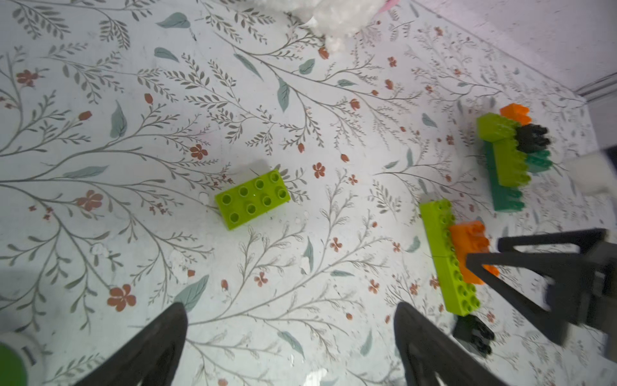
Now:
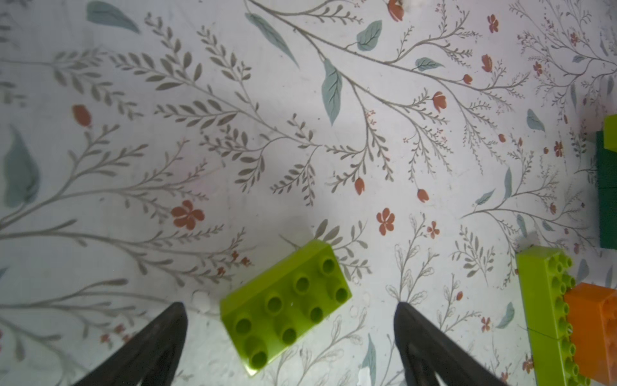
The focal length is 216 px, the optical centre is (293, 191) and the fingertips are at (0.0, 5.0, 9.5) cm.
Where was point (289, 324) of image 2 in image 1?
[251, 203]
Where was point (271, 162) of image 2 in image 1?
[246, 129]
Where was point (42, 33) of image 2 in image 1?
[133, 61]
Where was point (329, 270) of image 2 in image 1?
[276, 179]
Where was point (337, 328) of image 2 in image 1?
[286, 228]
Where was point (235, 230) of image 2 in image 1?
[224, 163]
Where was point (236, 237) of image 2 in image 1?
[225, 167]
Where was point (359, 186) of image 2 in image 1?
[301, 148]
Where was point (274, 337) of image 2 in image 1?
[243, 209]
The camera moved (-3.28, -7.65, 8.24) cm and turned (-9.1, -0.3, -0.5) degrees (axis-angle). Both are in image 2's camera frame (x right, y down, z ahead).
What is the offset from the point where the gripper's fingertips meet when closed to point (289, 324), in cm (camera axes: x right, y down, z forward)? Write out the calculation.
Match in image 1: (251, 203)
Lens distortion: small
With the camera's turn undone = (251, 203) rotated by (9.1, 0.3, 0.5) degrees = (252, 168)
Shift in y = 168 - 324 = -156 px
Pixels from centre = 168 - 191 = -23 px
Depth = (focal length * move down - pixels from centre * move ahead) / shift = (216 * (-7.65) - (-23) * 8.24) / (-156) = (-1652.4 - (-189.52)) / (-156) = -1462.88 / (-156) = 9.4 cm
Right of the camera ≈ -0.2 cm
Down from the camera ≈ 5.4 cm
Offset = (right, down, depth) - fingertips = (-0.2, 5.4, 9.4) - (0.0, 5.0, 9.5) = (-0.2, 0.4, -0.1) cm
Is that point where the fingertips would close? yes
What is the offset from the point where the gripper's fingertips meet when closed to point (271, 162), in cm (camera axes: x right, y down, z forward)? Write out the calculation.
Match in image 1: (246, 129)
Lens distortion: small, but non-square pixels can throw off triangulation
Depth by eye ≈ 12.2 cm
Right of the camera = (x - centre x) * depth / focal length = (271 - 293) * 12.2 / 216 = -1.2 cm
Down from the camera = (y - centre y) * depth / focal length = (162 - 191) * 12.2 / 216 = -1.6 cm
Offset = (right, down, depth) - fingertips = (-1.2, -1.6, 12.2) - (0.0, 5.0, 9.5) = (-1.2, -6.6, 2.7) cm
Is that point where the fingertips would close? no
